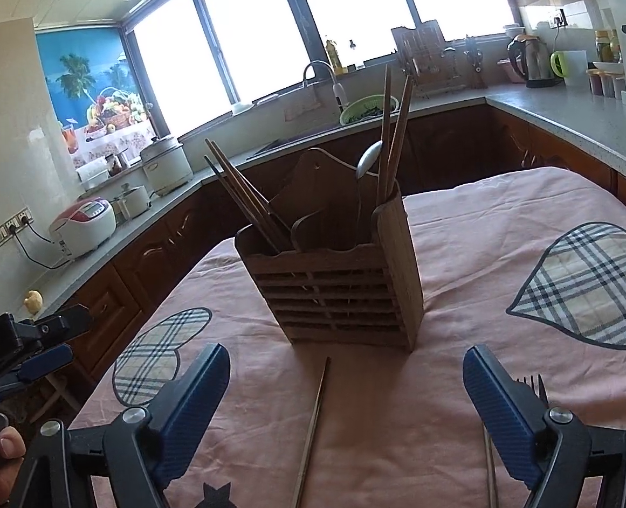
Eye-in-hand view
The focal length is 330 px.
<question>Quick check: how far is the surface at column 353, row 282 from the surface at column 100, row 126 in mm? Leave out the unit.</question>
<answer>2147</answer>
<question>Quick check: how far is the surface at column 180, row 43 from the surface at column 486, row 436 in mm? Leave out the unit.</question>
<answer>2635</answer>
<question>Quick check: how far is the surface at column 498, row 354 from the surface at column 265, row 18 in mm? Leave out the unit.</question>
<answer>2315</answer>
